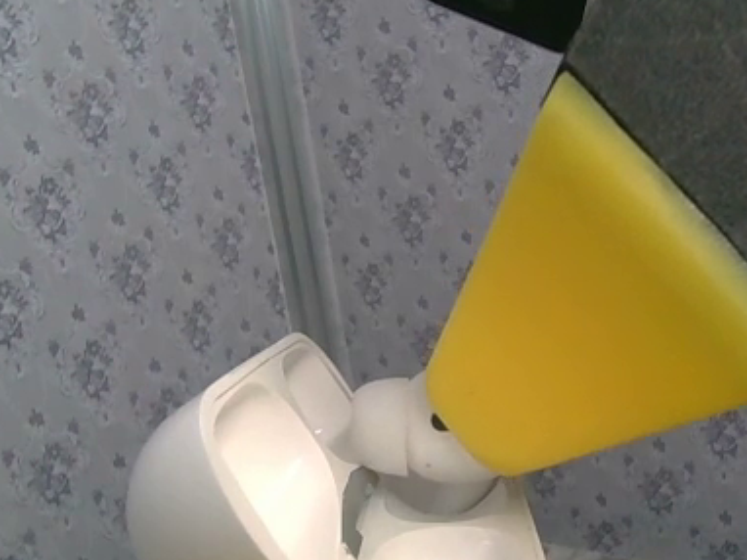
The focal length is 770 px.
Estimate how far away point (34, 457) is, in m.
0.575
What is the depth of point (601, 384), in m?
0.065
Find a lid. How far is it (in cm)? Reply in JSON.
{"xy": [237, 480], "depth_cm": 6.6}
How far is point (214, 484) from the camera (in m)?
0.065
